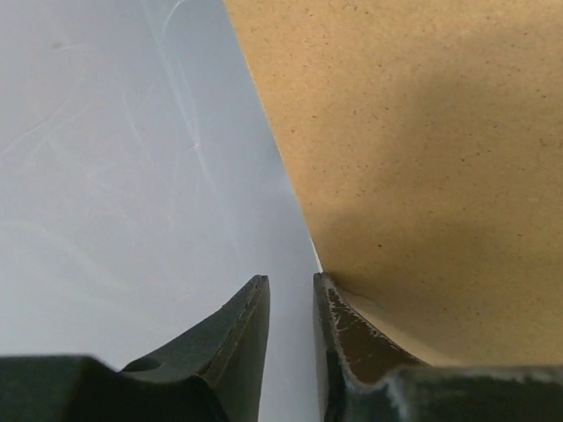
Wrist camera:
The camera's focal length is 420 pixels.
Depth ordering question: the spot at pixel [364, 360] in front of the spot at pixel [311, 209] relative to the camera? Yes.
Depth ordering question: the spot at pixel [155, 346] in front of the spot at pixel [76, 297] relative to the camera? No.
Depth ordering question: the spot at pixel [474, 153] in front of the spot at pixel [36, 253] relative to the camera? Yes.
Tell me the distance from the viewpoint to the spot at pixel [334, 19]. [centimeters] A rough figure will do. About 10 centimetres.
Find the distance between the spot at pixel [311, 209] and the spot at pixel [76, 297]. [centimeters] A rough figure will do. About 9 centimetres.
